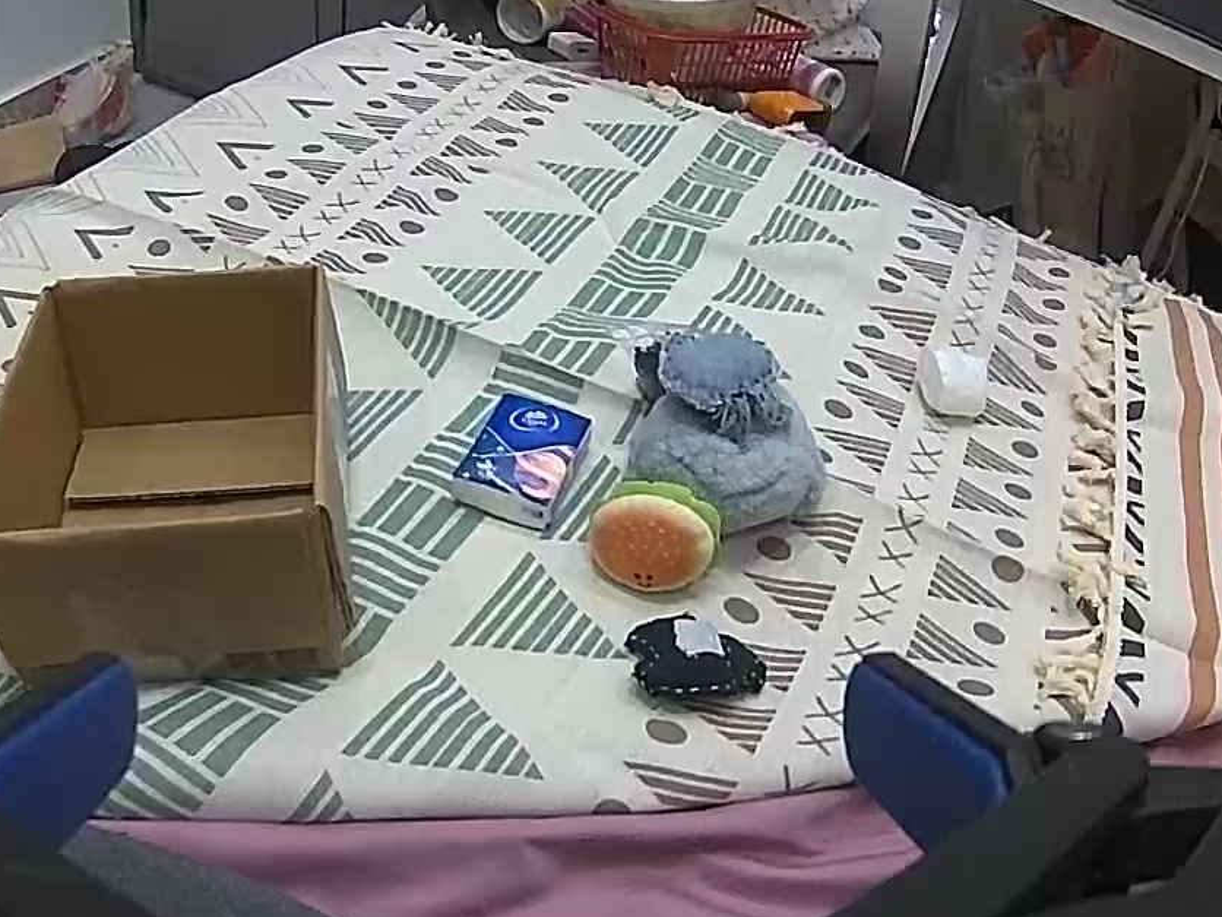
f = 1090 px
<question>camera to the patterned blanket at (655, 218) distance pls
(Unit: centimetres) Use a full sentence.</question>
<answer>From where the picture was taken, the patterned blanket at (655, 218) is about 81.1 cm away.</answer>
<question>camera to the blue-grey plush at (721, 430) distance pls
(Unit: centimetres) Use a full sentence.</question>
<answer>From where the picture was taken, the blue-grey plush at (721, 430) is about 53.1 cm away.</answer>
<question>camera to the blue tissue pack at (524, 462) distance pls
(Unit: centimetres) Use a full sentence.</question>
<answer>From where the picture was taken, the blue tissue pack at (524, 462) is about 56.4 cm away.</answer>
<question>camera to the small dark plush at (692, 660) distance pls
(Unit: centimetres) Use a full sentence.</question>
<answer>From where the picture was taken, the small dark plush at (692, 660) is about 47.1 cm away.</answer>
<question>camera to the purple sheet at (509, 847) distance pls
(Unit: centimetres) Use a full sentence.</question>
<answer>From where the picture was taken, the purple sheet at (509, 847) is about 41.2 cm away.</answer>
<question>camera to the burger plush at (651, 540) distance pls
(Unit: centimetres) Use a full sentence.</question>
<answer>From where the picture was taken, the burger plush at (651, 540) is about 51.2 cm away.</answer>
